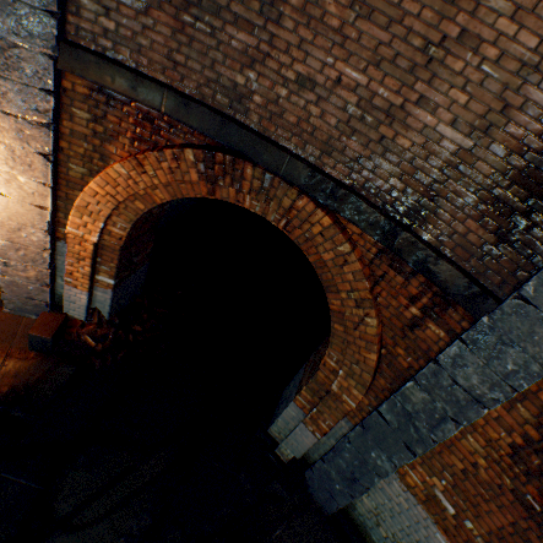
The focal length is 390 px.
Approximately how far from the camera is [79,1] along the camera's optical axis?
356cm

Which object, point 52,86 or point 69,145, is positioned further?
point 69,145

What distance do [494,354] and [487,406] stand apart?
1.89 feet

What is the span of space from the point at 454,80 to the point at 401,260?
1743 mm

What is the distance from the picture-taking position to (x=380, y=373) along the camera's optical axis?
15.6 feet

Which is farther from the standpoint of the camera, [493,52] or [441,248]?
[441,248]

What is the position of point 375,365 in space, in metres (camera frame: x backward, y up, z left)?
(-4.60, -1.09, -1.24)

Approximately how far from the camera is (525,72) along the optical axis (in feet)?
8.93

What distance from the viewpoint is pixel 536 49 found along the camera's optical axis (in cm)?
263

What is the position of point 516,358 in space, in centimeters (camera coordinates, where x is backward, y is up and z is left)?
(-340, -76, -218)

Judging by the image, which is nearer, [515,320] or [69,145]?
[515,320]

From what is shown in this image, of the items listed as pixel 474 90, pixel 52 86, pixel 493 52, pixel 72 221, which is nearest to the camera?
pixel 493 52

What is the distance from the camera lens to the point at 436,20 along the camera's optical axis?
9.33 feet

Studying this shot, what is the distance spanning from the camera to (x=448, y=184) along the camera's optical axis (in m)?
3.39

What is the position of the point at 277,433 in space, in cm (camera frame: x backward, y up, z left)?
(-668, -264, -13)

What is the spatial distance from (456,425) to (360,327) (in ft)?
4.52

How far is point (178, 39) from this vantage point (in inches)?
143

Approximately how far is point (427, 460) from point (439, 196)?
3.17 metres

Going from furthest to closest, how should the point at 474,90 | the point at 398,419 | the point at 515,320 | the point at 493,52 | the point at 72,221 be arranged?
the point at 72,221 > the point at 398,419 > the point at 515,320 > the point at 474,90 > the point at 493,52

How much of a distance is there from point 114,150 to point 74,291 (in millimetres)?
2626

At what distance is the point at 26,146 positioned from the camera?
444 centimetres

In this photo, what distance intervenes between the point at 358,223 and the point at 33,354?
18.2ft

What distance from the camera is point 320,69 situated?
11.2 ft
